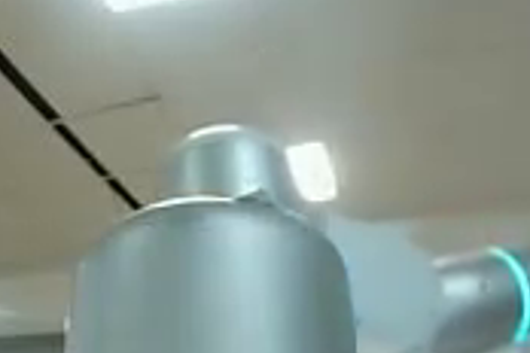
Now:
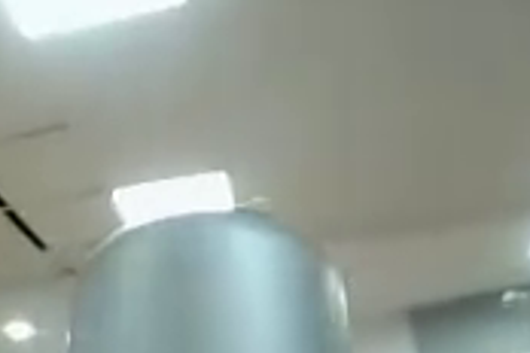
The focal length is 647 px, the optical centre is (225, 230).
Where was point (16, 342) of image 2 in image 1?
hidden
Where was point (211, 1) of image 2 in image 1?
out of view
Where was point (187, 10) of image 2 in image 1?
out of view
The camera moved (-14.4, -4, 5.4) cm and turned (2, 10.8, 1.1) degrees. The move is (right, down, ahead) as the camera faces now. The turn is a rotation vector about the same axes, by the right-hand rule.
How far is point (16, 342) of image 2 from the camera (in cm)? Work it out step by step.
Match in image 1: hidden, so can't triangulate
Depth: about 493.1 cm
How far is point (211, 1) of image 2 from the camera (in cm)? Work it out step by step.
Match in image 1: out of view, so can't triangulate
Depth: about 215.7 cm
